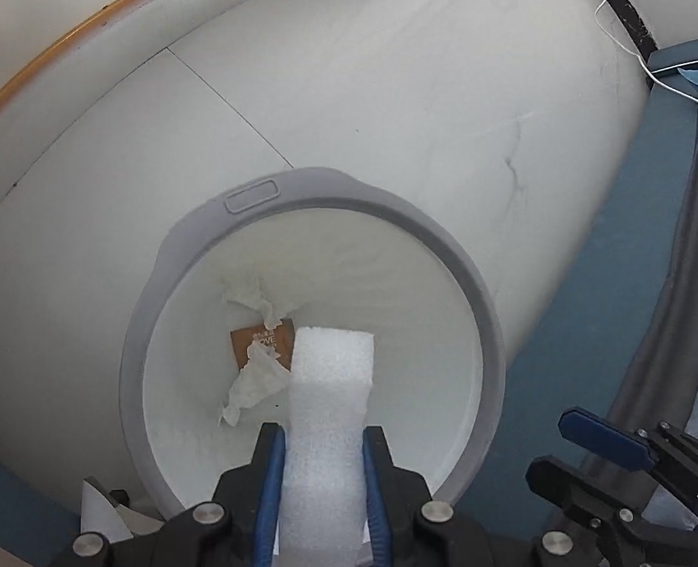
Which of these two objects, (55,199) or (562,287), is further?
(562,287)

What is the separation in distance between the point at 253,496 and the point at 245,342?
11.86 inches

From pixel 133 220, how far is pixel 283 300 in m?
0.17

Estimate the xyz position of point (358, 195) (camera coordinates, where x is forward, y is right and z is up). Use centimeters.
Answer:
(18.3, 0.5, 4.1)

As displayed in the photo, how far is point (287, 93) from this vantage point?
0.41 m

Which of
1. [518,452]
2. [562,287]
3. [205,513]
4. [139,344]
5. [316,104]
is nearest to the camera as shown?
[205,513]

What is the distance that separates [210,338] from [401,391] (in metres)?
0.19

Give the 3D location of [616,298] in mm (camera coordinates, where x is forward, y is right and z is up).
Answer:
(410, 330, -6)

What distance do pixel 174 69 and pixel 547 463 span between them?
1.519ft

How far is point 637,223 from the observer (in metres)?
0.47

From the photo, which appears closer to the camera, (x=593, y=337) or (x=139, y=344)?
(x=139, y=344)

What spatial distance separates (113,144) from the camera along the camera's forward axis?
33.4 cm

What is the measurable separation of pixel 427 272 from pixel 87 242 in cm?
31.3

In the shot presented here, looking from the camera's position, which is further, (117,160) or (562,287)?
(562,287)

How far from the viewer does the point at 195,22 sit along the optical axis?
13.70 inches

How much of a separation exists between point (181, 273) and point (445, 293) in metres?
0.14

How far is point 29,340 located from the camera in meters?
0.29

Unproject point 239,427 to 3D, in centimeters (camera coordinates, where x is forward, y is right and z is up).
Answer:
(34.0, -10.0, -13.2)

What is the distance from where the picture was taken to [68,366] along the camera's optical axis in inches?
12.22

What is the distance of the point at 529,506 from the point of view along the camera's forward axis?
305 millimetres

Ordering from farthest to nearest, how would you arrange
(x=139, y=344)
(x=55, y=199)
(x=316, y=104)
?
(x=316, y=104) > (x=55, y=199) > (x=139, y=344)

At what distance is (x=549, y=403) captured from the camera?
0.38 metres

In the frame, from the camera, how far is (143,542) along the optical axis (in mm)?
61
